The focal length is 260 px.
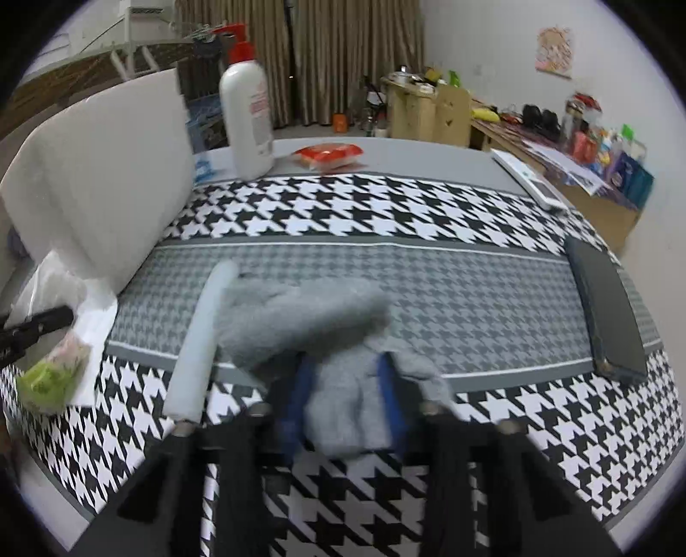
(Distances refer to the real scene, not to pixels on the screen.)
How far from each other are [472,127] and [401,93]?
62.13 inches

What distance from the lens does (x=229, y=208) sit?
239mm

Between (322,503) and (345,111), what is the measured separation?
384.7 centimetres

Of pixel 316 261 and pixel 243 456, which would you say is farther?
pixel 316 261

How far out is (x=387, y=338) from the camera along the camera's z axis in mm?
133

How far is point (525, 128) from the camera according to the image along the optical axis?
73.6cm

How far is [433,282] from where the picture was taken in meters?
0.17

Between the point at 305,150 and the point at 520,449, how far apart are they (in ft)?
1.12

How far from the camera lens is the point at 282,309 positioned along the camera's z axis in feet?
0.36

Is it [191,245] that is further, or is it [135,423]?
[191,245]

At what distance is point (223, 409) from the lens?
0.11 m

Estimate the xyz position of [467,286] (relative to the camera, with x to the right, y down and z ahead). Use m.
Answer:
(0.085, -0.004, 0.168)

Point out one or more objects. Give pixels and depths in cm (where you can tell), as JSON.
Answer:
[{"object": "houndstooth cloth", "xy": [386, 214], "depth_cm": 22.3}, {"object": "white pump bottle", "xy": [249, 107], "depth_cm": 21.4}, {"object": "grey cloth", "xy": [300, 317], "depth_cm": 10.9}, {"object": "dark flat case", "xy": [609, 313]}, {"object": "red packet", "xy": [328, 155], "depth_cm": 27.0}, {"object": "cluttered shelf", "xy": [579, 146]}]

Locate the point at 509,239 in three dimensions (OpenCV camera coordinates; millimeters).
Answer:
(155, -49, 207)

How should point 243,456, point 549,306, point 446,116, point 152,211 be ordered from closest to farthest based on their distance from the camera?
point 243,456, point 549,306, point 152,211, point 446,116

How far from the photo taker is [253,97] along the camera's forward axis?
0.21 meters

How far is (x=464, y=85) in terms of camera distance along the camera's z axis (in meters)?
1.54

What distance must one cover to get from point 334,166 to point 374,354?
236mm
